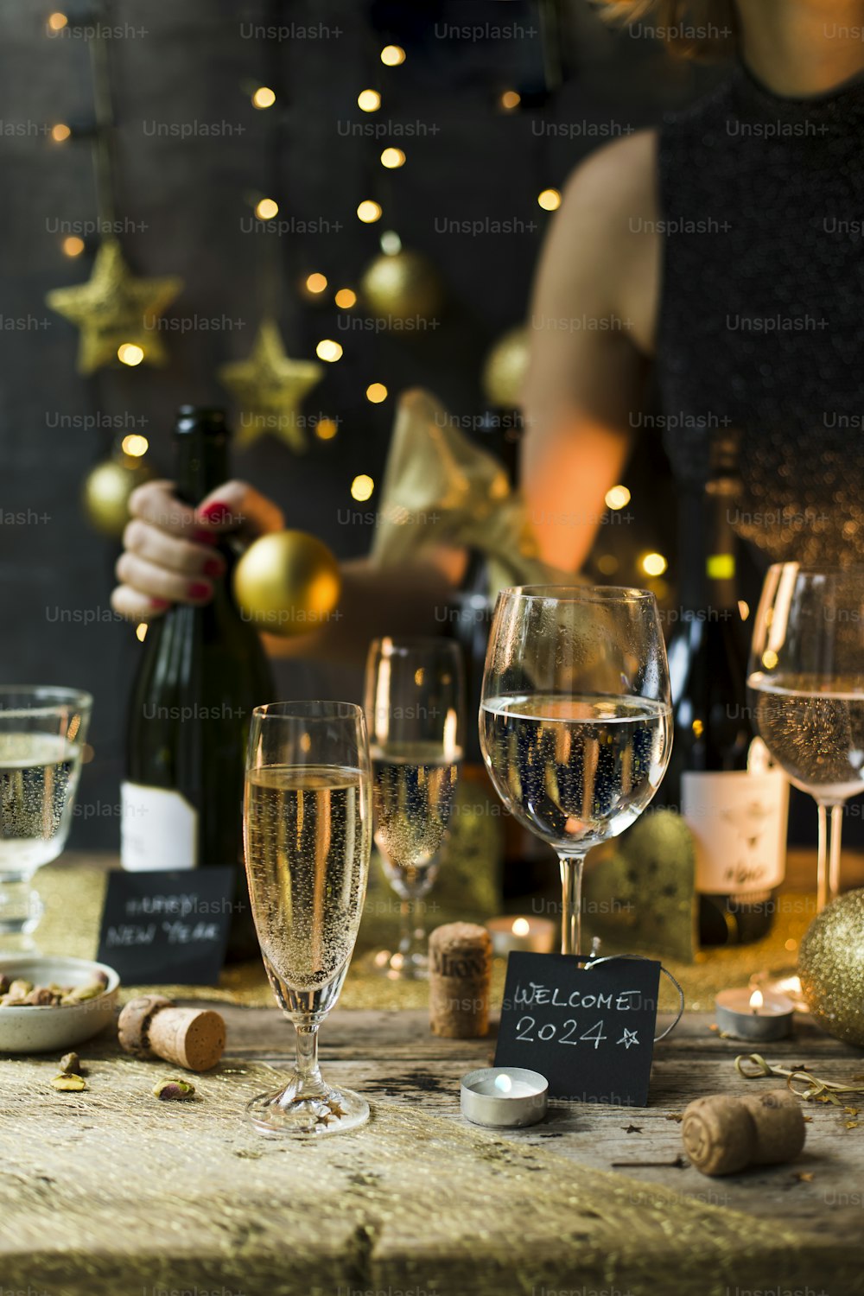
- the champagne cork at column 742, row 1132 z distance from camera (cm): 70.7
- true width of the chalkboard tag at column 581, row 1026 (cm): 7.0
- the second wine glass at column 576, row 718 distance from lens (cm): 75.9
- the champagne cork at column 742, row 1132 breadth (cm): 2.6
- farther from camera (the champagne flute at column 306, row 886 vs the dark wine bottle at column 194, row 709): dark wine bottle
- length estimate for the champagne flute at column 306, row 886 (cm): 17.4
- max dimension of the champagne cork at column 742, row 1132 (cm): 4.6
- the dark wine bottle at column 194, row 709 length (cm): 31.3
